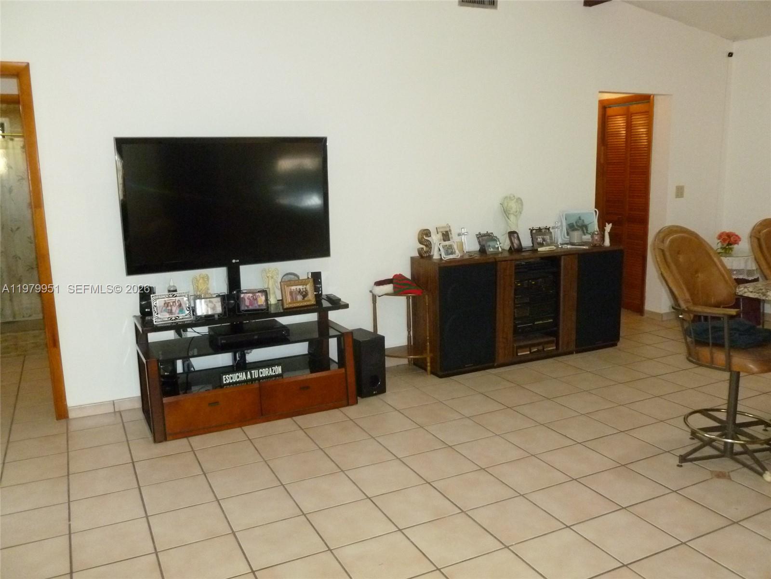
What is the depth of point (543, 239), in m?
5.166
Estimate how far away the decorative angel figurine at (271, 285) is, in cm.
406.4
